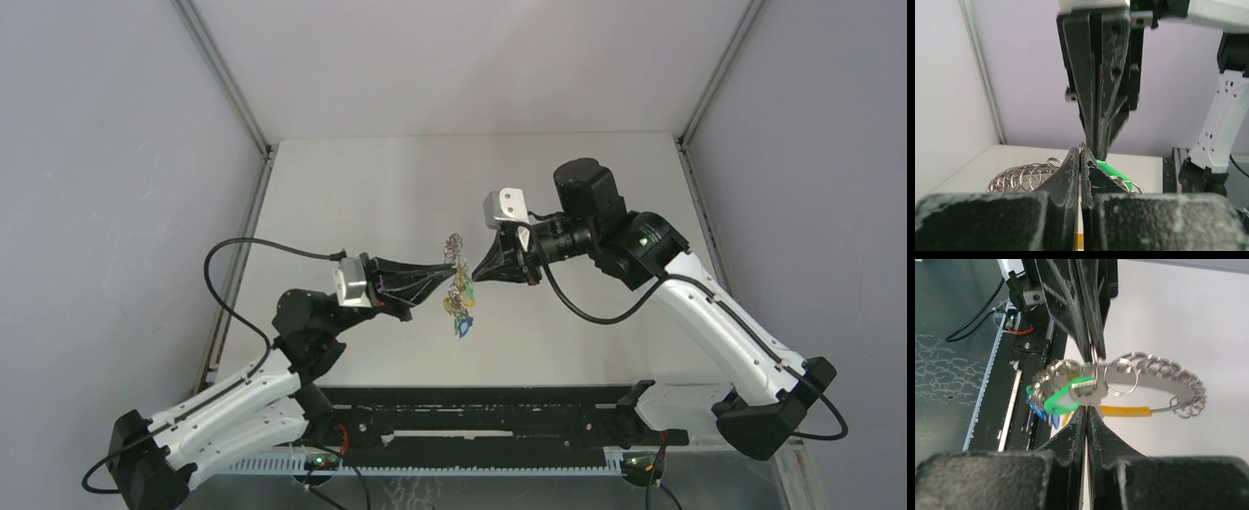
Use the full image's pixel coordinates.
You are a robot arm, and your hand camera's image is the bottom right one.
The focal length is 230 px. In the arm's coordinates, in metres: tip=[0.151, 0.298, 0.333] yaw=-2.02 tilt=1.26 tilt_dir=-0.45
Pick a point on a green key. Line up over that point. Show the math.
Green key: at (1061, 397)
Where the gripper would land: (1086, 451)
Gap right in the image ≈ -0.017 m
Gap up in the image ≈ 0.011 m
Image right, in the arm's axes = (cos(yaw), sin(yaw)) = (cos(-2.02), sin(-2.02)) = (-0.434, -0.901)
Image up, in the arm's axes = (-sin(yaw), cos(yaw)) = (0.901, -0.434)
Move = gap right × image right + gap up × image up = -0.017 × (-0.434, -0.901) + 0.011 × (0.901, -0.434) = (0.017, 0.011) m
Goal = tip + move = (0.151, 0.298) + (0.017, 0.011) = (0.168, 0.309) m
Length of the move = √(0.017² + 0.011²) = 0.02025 m
Lined up before moving (within 0.02 m)? 0.02025 ≥ 0.02, so no
